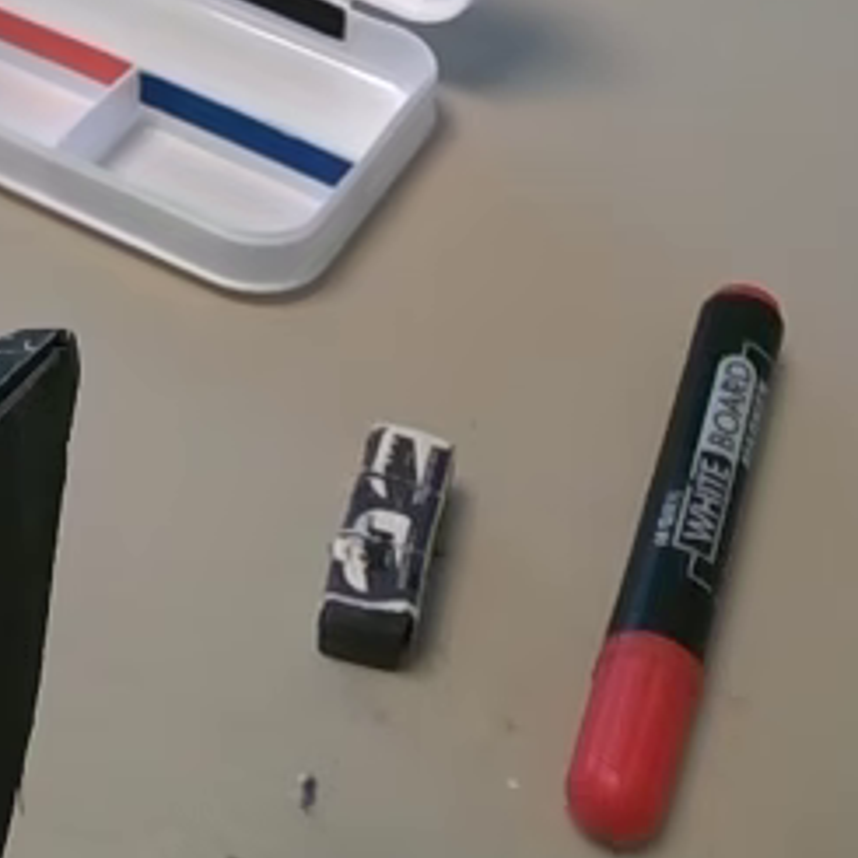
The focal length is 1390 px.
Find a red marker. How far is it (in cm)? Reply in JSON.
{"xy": [649, 670], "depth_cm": 22.9}
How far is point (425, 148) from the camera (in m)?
0.334
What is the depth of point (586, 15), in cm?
37.5
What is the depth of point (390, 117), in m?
0.338
